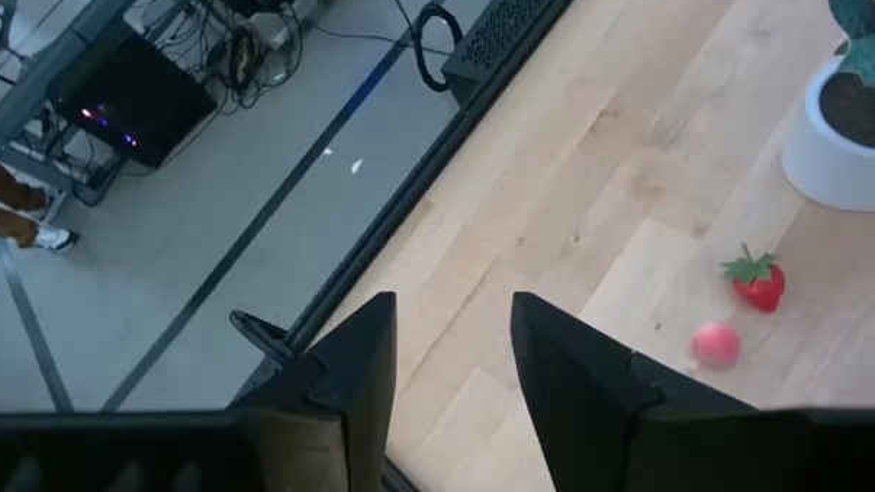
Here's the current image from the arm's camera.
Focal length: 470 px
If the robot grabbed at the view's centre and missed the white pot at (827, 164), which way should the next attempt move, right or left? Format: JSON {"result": "right"}
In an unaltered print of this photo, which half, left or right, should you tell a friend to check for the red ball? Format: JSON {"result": "right"}
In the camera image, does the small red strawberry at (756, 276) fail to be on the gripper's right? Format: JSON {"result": "no"}
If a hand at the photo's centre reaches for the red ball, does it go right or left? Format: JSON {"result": "right"}
